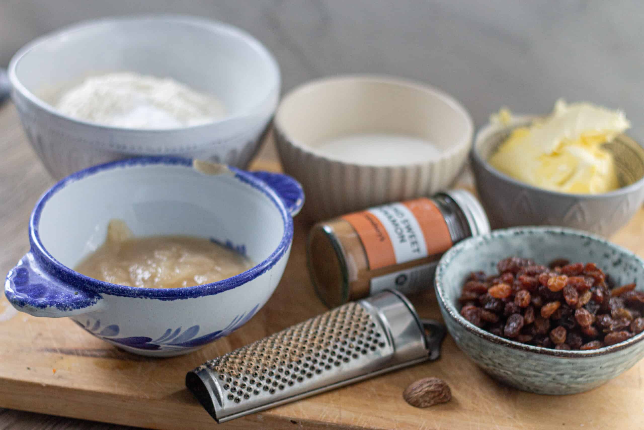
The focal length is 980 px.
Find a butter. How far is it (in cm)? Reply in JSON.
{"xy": [563, 149], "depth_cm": 59.7}
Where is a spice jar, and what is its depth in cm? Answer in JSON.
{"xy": [389, 245], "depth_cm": 55.4}
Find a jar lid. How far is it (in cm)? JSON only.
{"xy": [471, 211], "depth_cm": 57.5}
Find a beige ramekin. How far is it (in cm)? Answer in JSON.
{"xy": [369, 116], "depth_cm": 68.5}
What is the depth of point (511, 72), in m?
0.744
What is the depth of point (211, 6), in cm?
76.2
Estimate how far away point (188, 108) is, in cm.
61.5
